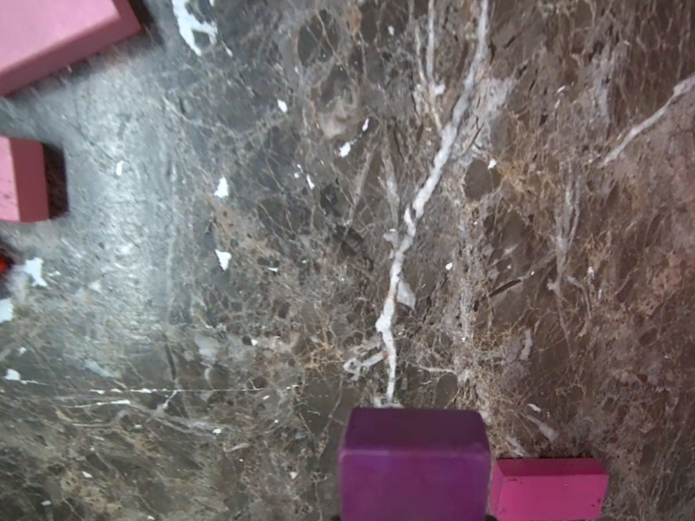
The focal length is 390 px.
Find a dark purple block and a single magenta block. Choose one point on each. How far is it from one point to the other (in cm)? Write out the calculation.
Dark purple block: pixel (415, 478), depth ~ 7.7 cm
Single magenta block: pixel (546, 489), depth ~ 21.0 cm
Gap across the image ~ 9.4 cm
Depth gap = 21.0 - 7.7 = 13.3 cm
Total distance = sqrt(gap across the image**2 + depth gap**2) = sqrt(9.4**2 + 13.3**2) = 16.3 cm
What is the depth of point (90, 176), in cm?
16.0
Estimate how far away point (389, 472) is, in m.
0.08
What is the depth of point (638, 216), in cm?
18.8
